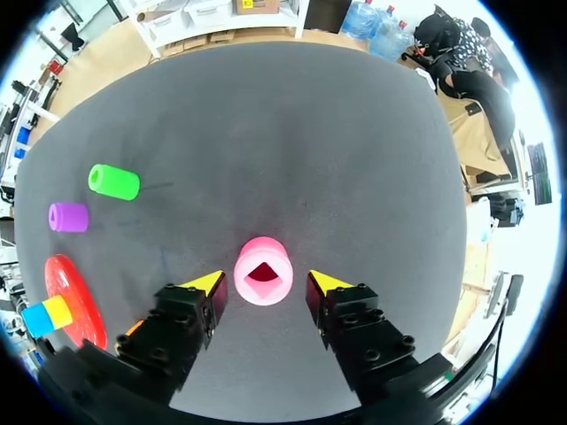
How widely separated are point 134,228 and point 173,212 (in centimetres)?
5.3

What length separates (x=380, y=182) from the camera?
16.6cm

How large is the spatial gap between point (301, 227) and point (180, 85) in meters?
0.20

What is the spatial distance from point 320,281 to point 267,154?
114mm

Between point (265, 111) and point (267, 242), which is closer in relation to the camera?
point (267, 242)

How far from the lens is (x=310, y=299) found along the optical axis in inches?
3.93

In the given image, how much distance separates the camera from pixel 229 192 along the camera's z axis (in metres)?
0.16

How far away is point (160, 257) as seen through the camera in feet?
0.50

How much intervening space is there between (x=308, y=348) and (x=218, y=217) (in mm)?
163

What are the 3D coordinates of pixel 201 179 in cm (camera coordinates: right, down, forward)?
(-6.3, -2.5, 15.8)

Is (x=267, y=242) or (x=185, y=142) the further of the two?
(x=185, y=142)

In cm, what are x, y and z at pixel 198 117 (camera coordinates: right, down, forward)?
(-7.4, -9.0, 16.2)

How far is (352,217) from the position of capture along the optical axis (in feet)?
0.53

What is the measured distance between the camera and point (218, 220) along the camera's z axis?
6.18 inches

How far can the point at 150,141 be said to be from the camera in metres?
0.16

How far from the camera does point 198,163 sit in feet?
0.52
